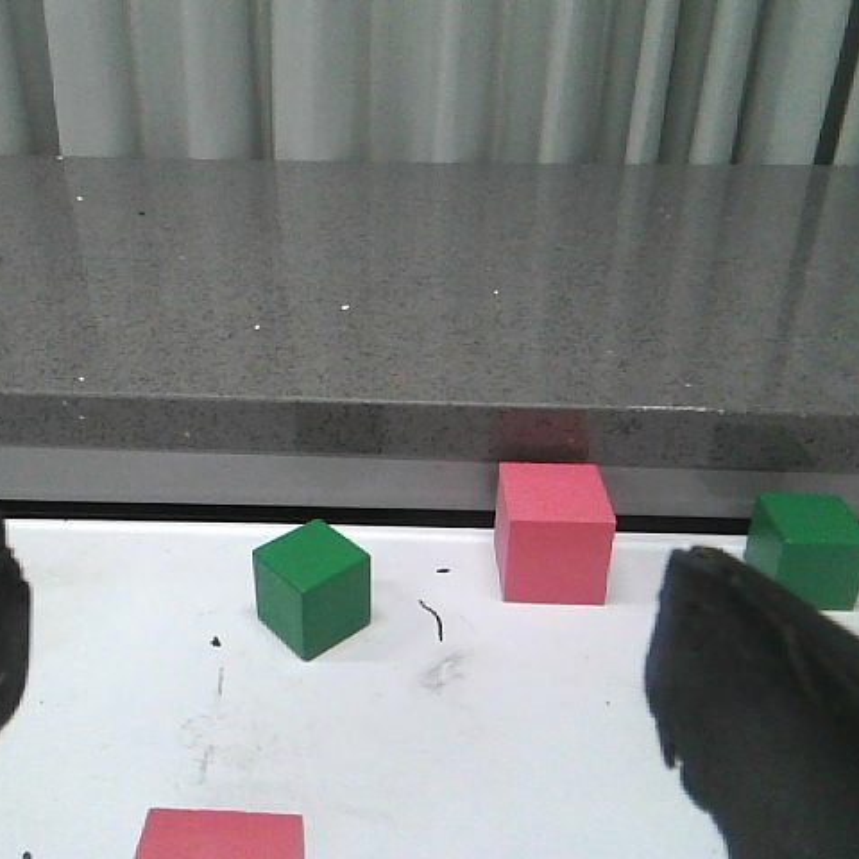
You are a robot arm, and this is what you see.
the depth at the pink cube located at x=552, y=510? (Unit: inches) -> It's 19.6 inches away.
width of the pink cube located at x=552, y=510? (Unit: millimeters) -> Roughly 69 millimeters.
